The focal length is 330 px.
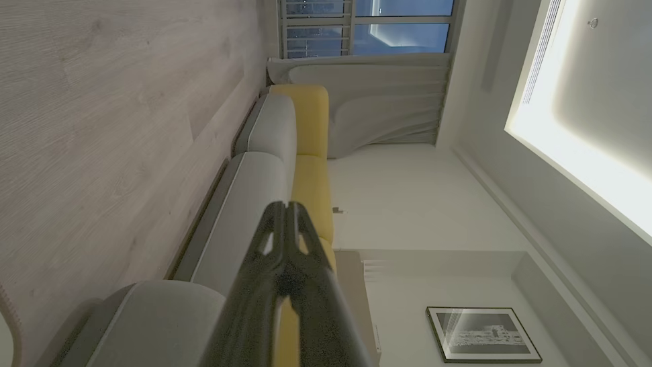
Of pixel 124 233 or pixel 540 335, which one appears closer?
pixel 124 233

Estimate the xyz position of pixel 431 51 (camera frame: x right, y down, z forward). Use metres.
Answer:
(1.185, -1.502, 3.787)

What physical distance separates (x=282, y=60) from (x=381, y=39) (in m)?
1.182

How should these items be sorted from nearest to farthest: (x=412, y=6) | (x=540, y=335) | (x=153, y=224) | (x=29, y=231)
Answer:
(x=29, y=231)
(x=153, y=224)
(x=540, y=335)
(x=412, y=6)

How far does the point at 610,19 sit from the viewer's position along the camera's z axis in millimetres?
2433

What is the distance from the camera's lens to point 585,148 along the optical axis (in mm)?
2654

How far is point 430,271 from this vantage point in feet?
8.813

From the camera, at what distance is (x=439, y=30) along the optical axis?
12.073ft

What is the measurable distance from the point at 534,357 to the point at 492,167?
189.9cm

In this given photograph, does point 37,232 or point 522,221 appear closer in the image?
point 37,232

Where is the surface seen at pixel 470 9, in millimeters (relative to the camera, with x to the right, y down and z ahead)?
(1455, -1769, 3371)

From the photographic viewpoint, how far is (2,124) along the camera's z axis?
460 mm

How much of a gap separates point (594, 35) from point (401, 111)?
1715mm

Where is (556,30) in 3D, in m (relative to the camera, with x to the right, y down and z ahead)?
(1.979, -1.314, 2.893)

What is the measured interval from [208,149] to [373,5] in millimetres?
2800

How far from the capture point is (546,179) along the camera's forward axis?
113.53 inches

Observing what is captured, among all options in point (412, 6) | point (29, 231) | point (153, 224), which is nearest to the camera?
point (29, 231)

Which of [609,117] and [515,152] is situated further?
[515,152]

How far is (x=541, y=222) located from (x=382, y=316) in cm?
163.3

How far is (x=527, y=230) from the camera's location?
2846 mm

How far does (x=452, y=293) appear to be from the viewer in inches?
101.51

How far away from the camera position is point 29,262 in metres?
0.521

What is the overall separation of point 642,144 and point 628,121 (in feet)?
0.642
